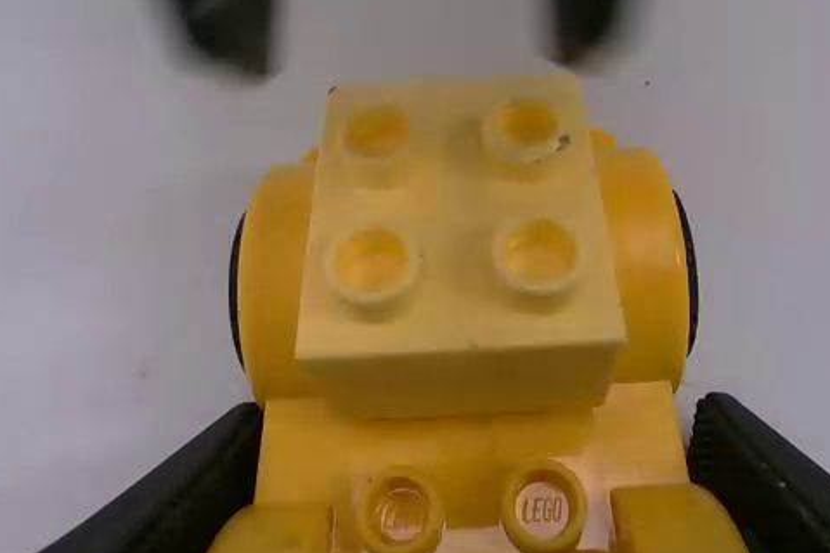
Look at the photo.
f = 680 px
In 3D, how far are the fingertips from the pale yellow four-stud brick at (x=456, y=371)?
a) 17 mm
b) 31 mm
b
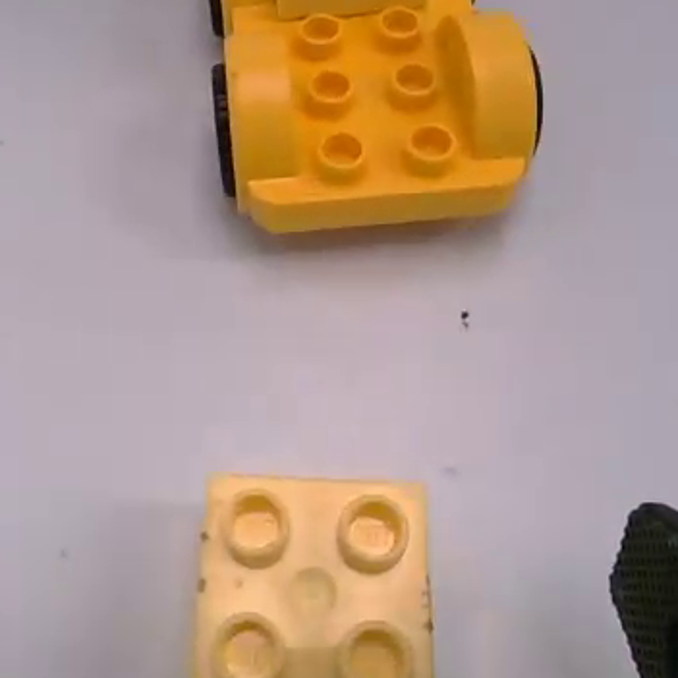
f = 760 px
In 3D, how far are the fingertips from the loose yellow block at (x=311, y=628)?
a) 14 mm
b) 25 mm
a
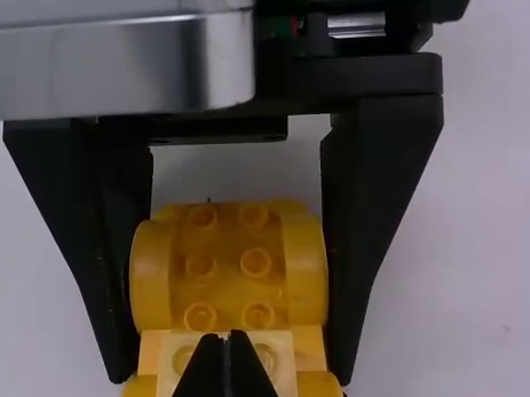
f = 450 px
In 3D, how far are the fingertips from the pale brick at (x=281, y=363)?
15 mm
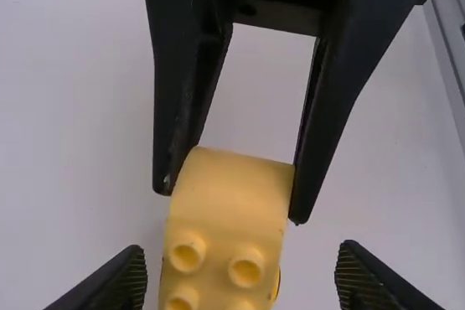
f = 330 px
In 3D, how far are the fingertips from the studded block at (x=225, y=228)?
19 mm
